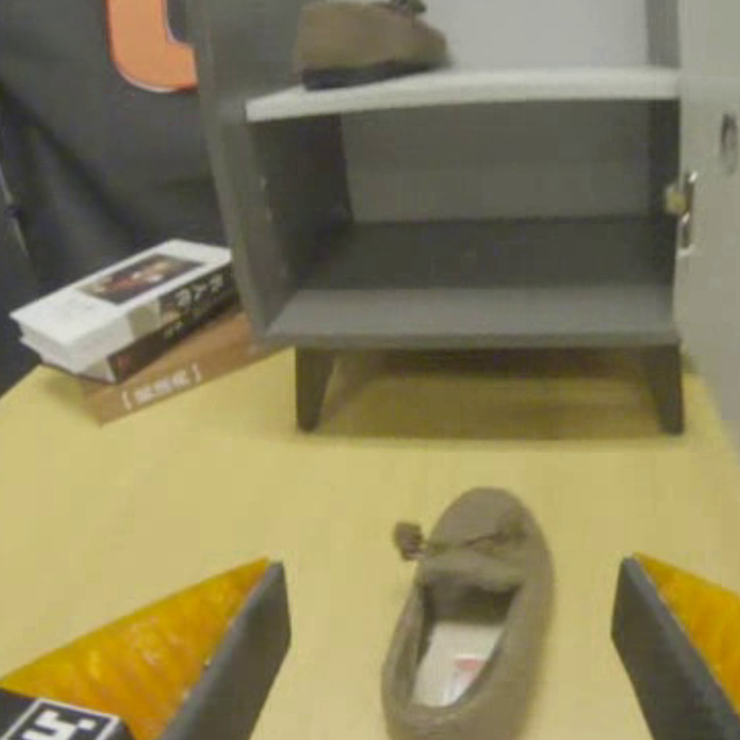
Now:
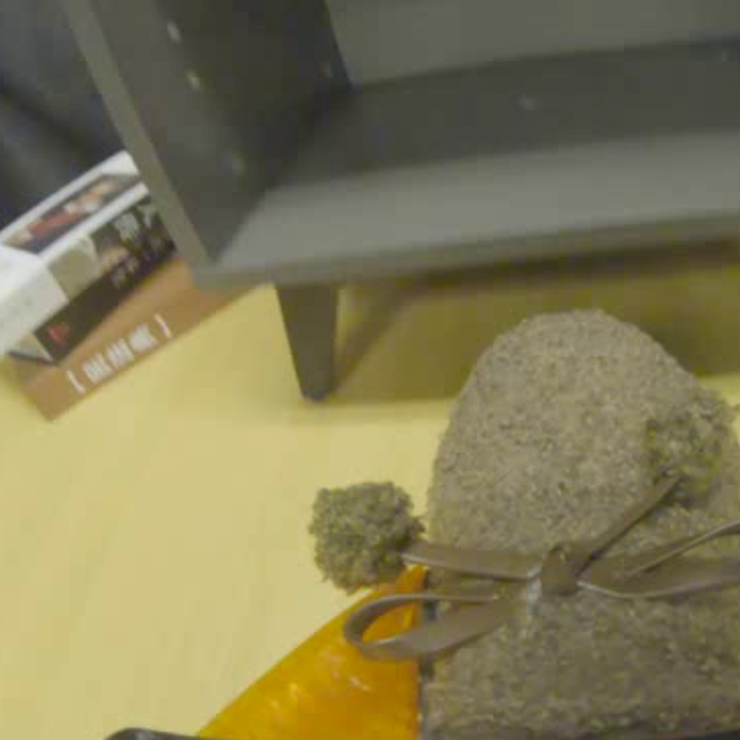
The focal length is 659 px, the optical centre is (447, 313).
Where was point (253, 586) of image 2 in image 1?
[253, 534]
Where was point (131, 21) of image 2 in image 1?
[242, 171]
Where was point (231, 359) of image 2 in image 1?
[249, 397]
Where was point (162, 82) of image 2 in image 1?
[253, 213]
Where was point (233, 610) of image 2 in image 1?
[238, 547]
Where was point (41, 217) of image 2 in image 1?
[110, 276]
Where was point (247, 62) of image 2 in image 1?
[297, 202]
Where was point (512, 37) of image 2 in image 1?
[476, 199]
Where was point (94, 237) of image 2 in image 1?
[160, 300]
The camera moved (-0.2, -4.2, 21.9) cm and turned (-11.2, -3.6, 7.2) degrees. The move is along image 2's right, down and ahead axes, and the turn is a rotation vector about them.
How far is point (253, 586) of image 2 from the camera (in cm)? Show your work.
In image 1: (253, 534)
Lens distortion: too large to triangulate
Depth ≈ 30.6 cm
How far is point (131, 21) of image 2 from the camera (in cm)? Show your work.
In image 1: (242, 171)
Lens distortion: too large to triangulate
Depth ≈ 26.5 cm
